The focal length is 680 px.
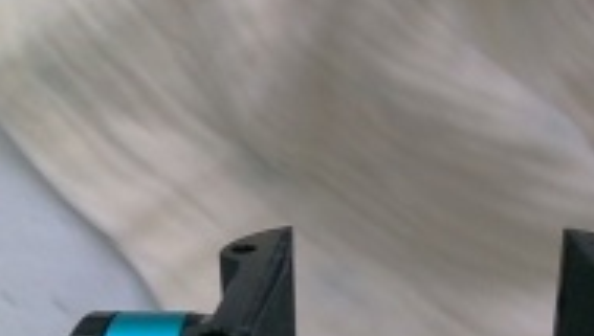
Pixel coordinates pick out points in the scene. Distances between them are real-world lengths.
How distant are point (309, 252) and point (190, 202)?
0.042 metres

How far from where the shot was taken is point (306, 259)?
8.03 inches

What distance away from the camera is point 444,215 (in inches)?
8.13

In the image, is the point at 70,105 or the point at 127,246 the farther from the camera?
the point at 70,105

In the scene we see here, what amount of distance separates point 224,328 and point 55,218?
15.4 cm

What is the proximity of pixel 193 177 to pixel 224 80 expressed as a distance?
0.035 m

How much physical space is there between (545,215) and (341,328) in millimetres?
70

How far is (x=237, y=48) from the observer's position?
0.772 ft

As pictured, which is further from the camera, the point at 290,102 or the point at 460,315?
the point at 290,102

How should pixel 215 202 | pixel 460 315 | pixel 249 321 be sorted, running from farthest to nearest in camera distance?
pixel 215 202 > pixel 460 315 > pixel 249 321

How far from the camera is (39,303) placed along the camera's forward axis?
0.194 meters

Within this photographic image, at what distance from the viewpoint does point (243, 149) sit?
23.5cm

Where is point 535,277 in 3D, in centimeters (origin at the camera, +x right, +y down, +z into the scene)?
(7.2, 3.3, 19.8)

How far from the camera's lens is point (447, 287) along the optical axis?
0.647ft

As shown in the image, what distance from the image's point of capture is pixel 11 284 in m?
0.198

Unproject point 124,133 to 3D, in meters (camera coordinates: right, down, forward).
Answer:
(-0.058, -0.011, 0.240)

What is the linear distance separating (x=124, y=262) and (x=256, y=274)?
122mm

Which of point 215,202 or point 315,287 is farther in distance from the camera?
point 215,202

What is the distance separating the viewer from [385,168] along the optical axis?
21.4cm

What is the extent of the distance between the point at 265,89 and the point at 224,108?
1.7cm

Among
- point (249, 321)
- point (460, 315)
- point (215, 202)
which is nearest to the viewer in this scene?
point (249, 321)

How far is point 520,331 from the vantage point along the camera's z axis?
7.35 inches

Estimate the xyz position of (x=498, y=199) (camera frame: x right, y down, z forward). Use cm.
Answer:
(6.1, 0.9, 20.1)
